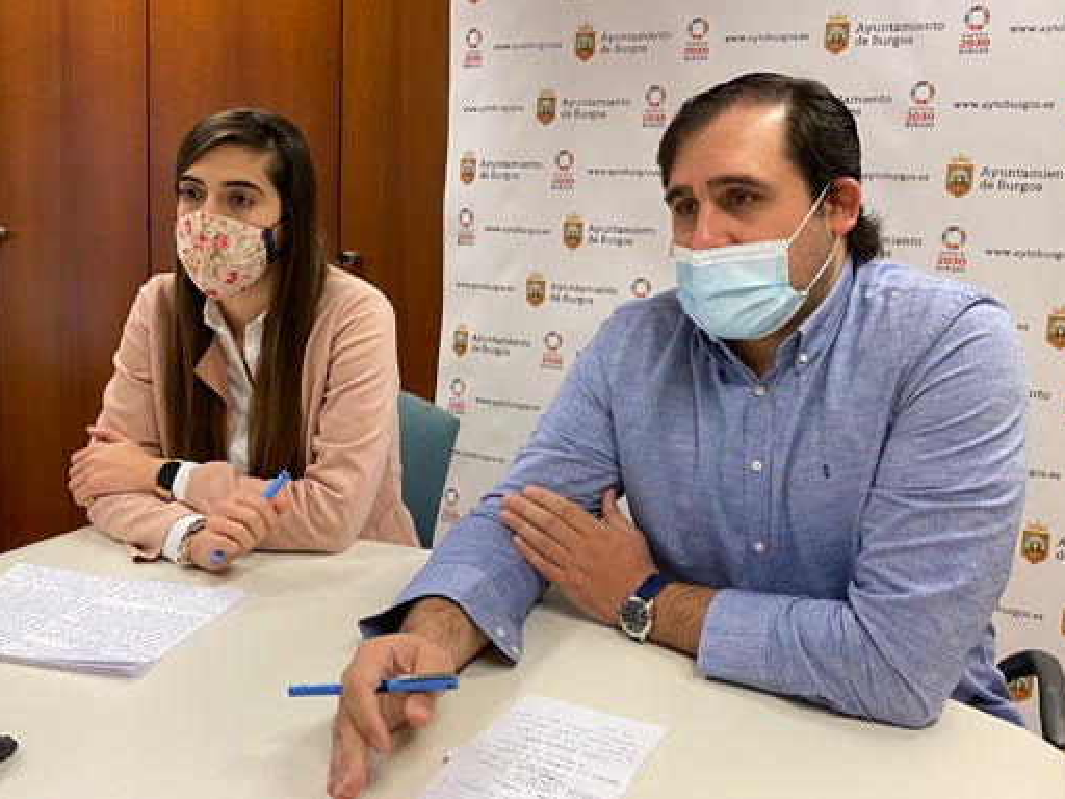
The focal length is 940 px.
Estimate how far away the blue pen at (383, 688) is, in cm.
103.1
